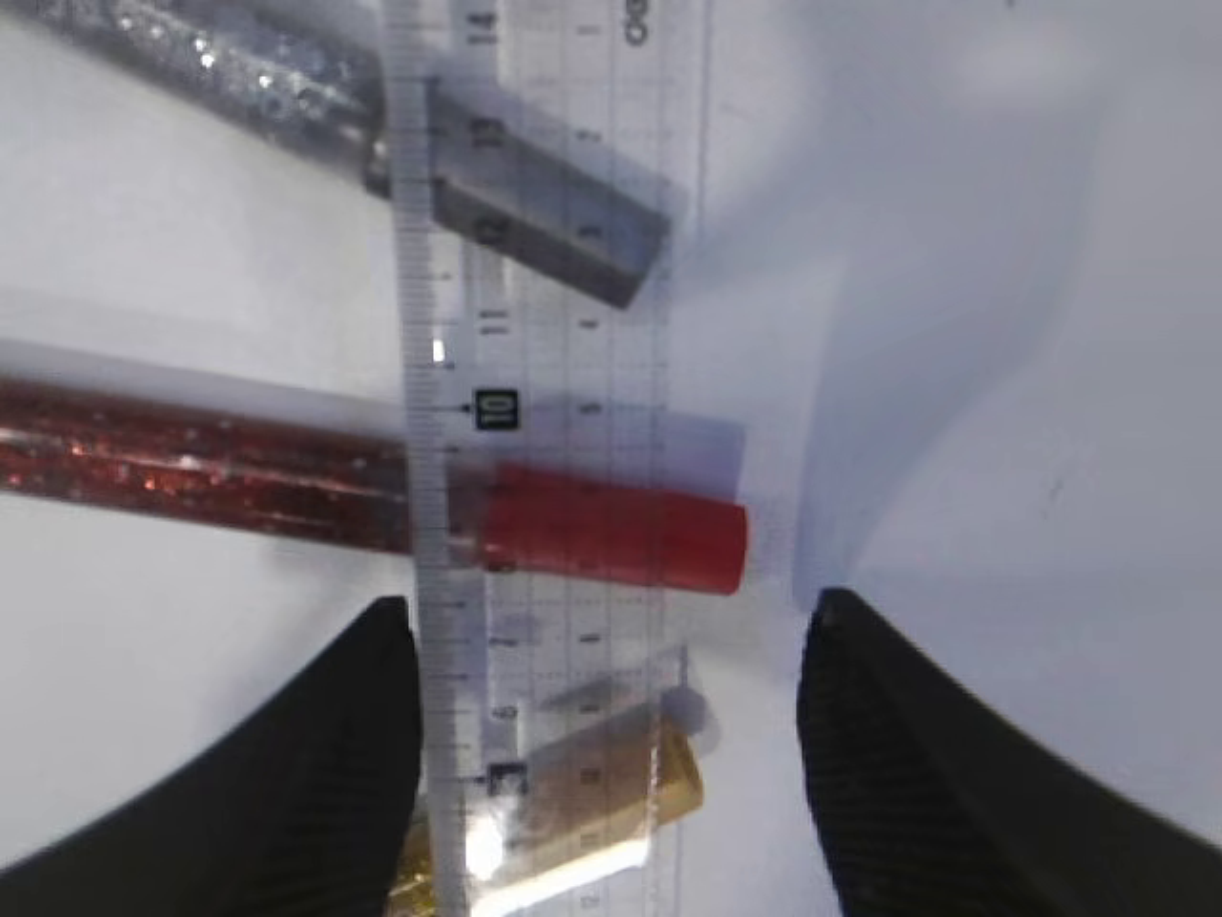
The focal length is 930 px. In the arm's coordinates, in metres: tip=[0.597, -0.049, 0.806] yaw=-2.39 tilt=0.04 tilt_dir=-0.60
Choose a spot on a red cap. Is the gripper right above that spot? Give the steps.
Red cap: at (611, 537)
Going straight down, the gripper lands at: (606, 619)
Error right in the image ≈ 0.001 m
Error up in the image ≈ 0.011 m
Image right, in the arm's axes = (cos(yaw), sin(yaw)) = (cos(-2.39), sin(-2.39)) = (-0.731, -0.683)
Image up, in the arm's axes = (-sin(yaw), cos(yaw)) = (0.683, -0.731)
Move = error right × image right + error up × image up = 0.001 × (-0.731, -0.683) + 0.011 × (0.683, -0.731) = (0.007, -0.009) m
New position = tip + move = (0.597, -0.049) + (0.007, -0.009) = (0.604, -0.058) m
Distance to move = √(0.007² + (-0.009)²) = 0.011 m
Lined up (within 0.02 m)? 0.011 < 0.02, so yes
